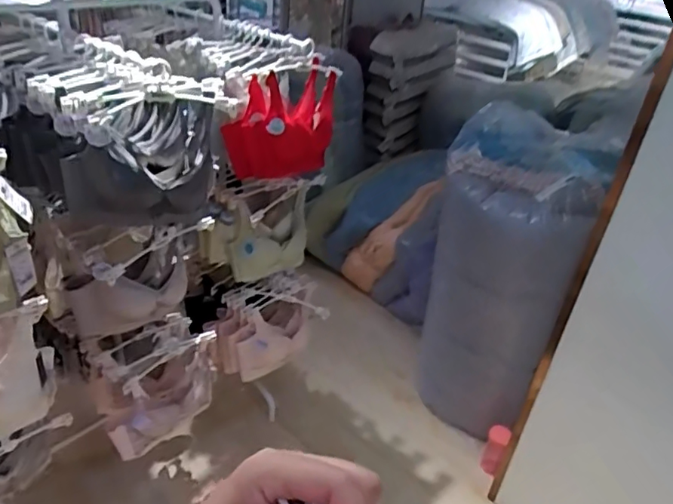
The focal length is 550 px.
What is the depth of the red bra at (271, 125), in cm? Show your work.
Edges: (272, 71), (272, 178)
True size ≈ 25.6 cm
Size in pixels = 178 − 71 = 107 px
Depth = focal length × true size ÷ size in pixels = 550 × 25.6 ÷ 107 = 131.6 cm
